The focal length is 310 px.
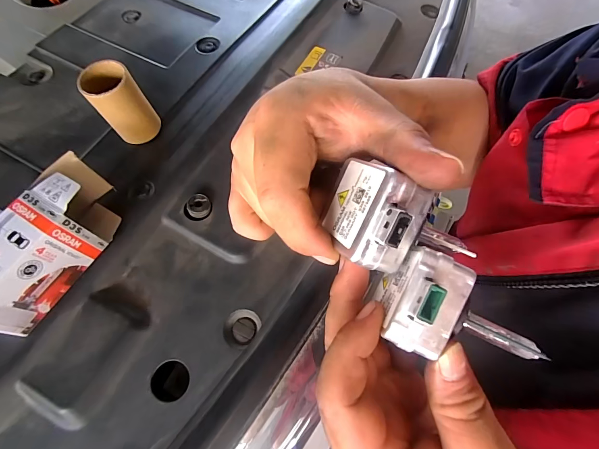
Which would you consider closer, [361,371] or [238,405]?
[361,371]

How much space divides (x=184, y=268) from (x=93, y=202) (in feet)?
0.345

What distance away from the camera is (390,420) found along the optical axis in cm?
13.3

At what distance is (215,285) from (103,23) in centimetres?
37.6

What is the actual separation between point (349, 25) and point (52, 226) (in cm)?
42.5

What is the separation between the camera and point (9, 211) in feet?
0.755

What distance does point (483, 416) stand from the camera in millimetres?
122

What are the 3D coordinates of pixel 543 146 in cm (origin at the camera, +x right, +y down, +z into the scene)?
(15.6, -5.0, 20.0)

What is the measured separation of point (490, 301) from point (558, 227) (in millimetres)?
97

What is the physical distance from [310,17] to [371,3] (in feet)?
0.351

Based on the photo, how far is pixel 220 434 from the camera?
0.233 metres

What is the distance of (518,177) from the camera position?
22.8 centimetres

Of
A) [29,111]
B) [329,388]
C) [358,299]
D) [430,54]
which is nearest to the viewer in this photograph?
[329,388]

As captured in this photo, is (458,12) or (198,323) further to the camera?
(458,12)

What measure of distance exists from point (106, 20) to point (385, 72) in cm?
36.8

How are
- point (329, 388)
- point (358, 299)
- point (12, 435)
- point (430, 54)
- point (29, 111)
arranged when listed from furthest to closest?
point (430, 54) > point (29, 111) > point (12, 435) > point (358, 299) > point (329, 388)

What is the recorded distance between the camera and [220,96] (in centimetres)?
35.2

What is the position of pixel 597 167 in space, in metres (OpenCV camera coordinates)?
(0.178, -0.034, 0.187)

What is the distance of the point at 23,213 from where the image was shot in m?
0.228

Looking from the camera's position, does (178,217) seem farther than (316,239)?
Yes

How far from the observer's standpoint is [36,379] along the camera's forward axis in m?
0.240

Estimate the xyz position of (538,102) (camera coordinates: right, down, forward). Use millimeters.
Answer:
(166, -85, 217)

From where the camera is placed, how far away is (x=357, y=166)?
0.469ft
